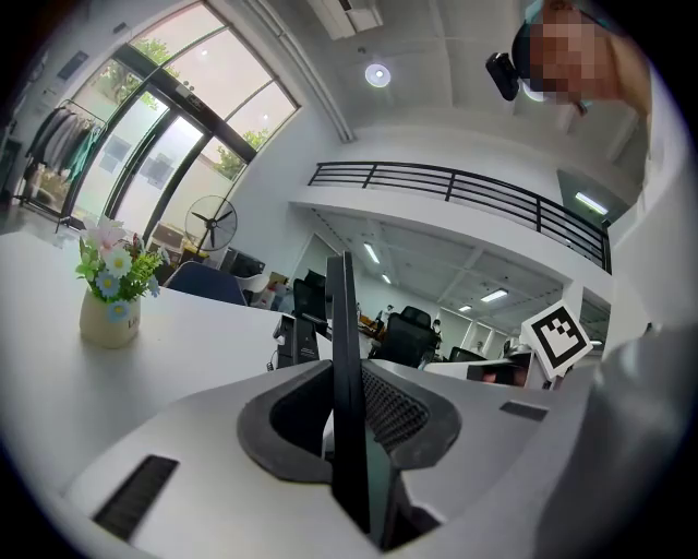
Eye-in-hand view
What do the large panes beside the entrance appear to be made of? Glass
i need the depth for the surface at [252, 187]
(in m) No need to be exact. 2.7 meters
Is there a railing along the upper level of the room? Yes, there is.
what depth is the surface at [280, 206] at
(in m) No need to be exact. 3.4 meters
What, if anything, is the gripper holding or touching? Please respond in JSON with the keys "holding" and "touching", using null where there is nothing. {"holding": null, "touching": null}
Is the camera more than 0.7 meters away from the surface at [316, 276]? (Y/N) Y
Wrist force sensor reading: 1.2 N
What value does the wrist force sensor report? The wrist force sensor reports 1.2 N.
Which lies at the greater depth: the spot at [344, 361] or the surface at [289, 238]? The surface at [289, 238]
